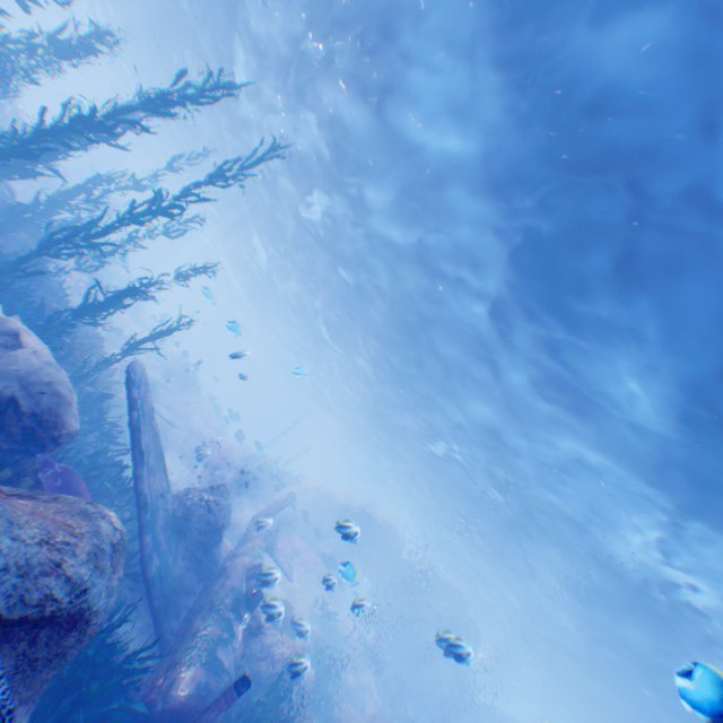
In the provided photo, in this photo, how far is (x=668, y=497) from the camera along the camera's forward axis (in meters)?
11.2

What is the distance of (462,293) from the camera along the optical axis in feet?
44.6

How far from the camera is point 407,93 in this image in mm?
10719

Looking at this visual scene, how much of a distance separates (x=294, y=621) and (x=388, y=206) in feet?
47.5

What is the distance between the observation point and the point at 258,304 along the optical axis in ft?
143

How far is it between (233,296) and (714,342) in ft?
180

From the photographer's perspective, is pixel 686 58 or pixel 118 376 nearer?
pixel 686 58

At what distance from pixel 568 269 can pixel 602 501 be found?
947cm

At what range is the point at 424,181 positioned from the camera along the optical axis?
12.1 metres

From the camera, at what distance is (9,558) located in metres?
2.88

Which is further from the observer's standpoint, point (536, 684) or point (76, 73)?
point (76, 73)

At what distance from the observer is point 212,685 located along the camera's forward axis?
246 inches

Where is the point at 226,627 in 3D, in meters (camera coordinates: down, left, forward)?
(5.59, 2.83, 7.59)

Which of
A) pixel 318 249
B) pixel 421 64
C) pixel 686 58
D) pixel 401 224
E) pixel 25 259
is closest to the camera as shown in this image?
pixel 686 58

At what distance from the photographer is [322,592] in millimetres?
20922

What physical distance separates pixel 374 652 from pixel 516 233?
23508 mm

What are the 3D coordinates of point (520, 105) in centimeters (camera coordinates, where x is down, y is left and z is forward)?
(-599, -371, 846)

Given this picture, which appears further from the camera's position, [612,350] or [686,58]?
[612,350]

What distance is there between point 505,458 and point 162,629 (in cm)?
1516

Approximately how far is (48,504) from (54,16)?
233ft

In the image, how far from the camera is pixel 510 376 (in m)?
14.1

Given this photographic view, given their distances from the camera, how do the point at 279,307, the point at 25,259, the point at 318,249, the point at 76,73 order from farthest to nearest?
the point at 76,73 > the point at 279,307 > the point at 318,249 > the point at 25,259

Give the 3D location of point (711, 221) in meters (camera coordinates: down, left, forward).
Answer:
(-2.67, -6.69, 6.92)
